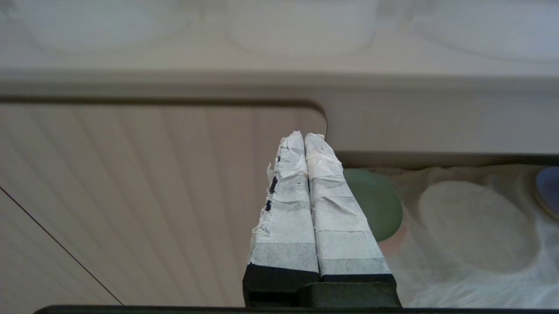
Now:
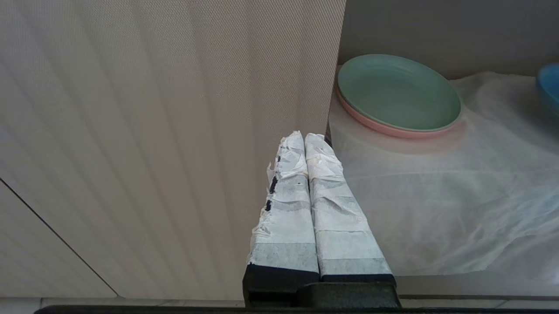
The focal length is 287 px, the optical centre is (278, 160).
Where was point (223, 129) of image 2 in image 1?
[241, 269]
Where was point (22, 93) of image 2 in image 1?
[134, 262]
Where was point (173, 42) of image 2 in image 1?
[216, 246]
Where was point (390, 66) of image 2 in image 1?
[357, 178]
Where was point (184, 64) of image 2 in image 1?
[221, 251]
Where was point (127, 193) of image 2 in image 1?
[182, 294]
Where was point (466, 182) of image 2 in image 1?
[400, 278]
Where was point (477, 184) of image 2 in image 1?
[408, 279]
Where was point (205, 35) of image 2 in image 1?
[233, 242]
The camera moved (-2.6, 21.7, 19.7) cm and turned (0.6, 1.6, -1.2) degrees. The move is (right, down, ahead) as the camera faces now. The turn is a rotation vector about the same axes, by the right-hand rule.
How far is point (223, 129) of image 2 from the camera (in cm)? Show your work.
In image 1: (241, 269)
Lens distortion: small
With the camera's turn undone = (241, 269) rotated by (-0.6, -1.6, 1.2) degrees = (230, 272)
Parallax in y = 272 - 129 = 143 px
Pixels from centre = 272 - 160 = 112 px
Depth = (focal length * move down - pixels from centre * move ahead) / parallax = (287 * 21.7 - 112 * 19.7) / 143 = (6227.9 - 2206.4) / 143 = 4021.5 / 143 = 28.1 cm
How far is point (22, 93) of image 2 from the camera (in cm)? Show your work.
In image 1: (134, 262)
Lens distortion: small
With the camera's turn undone = (134, 262) rotated by (-0.6, -1.6, 1.2) degrees = (121, 264)
Parallax in y = 264 - 93 = 171 px
Pixels from centre = 264 - 160 = 104 px
Depth = (focal length * move down - pixels from centre * move ahead) / parallax = (287 * 21.7 - 104 * 19.7) / 171 = (6227.9 - 2048.8) / 171 = 4179.1 / 171 = 24.4 cm
